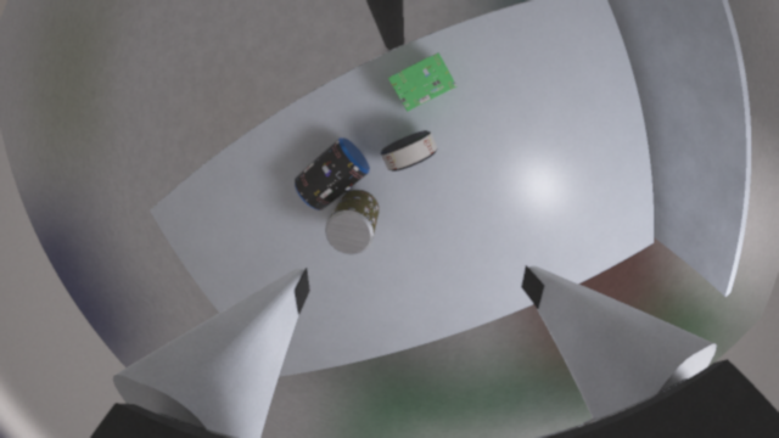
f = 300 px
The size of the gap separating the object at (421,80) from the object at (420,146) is 3.9 cm.
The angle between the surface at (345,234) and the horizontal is 0 deg.
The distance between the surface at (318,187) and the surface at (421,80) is 22.4 cm.
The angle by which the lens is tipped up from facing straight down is 23 deg.
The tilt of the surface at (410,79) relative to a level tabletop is 0 deg.
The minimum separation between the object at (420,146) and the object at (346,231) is 6.3 cm.
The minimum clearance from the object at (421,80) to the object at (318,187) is 10.4 cm.
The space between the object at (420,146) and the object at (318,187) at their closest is 2.8 cm.
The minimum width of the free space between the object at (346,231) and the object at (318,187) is 0.7 cm.
